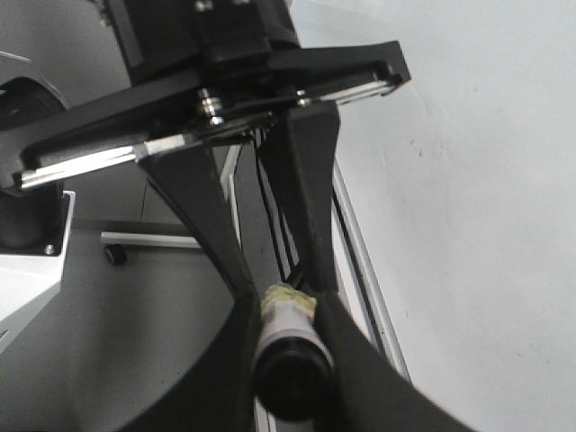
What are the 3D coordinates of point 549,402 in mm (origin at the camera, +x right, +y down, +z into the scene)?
(151, 115, 259)

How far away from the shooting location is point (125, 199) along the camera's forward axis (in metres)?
1.18

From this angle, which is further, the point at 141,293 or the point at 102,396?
the point at 141,293

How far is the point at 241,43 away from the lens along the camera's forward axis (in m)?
0.14

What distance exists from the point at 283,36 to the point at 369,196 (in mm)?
324

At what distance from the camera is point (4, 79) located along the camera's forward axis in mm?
356

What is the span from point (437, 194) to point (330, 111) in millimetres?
227

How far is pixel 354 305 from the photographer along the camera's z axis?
475 millimetres

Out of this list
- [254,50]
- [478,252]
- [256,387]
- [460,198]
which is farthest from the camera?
[460,198]

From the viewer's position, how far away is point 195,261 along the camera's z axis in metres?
1.36

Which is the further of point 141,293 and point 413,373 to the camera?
point 141,293

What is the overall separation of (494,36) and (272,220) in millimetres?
467

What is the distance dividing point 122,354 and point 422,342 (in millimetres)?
958

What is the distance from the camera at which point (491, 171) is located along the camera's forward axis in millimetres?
312

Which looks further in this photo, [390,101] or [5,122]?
[390,101]

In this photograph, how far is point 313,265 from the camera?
169 mm

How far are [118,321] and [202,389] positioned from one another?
3.990ft

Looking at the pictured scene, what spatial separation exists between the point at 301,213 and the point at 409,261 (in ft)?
0.82

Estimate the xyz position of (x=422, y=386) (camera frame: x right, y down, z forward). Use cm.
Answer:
(10.8, 14.8, 36.5)

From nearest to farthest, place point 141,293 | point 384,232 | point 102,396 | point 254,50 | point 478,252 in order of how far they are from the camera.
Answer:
point 254,50
point 478,252
point 384,232
point 102,396
point 141,293

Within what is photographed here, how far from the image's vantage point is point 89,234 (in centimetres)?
130.3

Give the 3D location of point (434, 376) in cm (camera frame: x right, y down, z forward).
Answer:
(11.4, 13.5, 35.3)

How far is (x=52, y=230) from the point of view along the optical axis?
438 millimetres
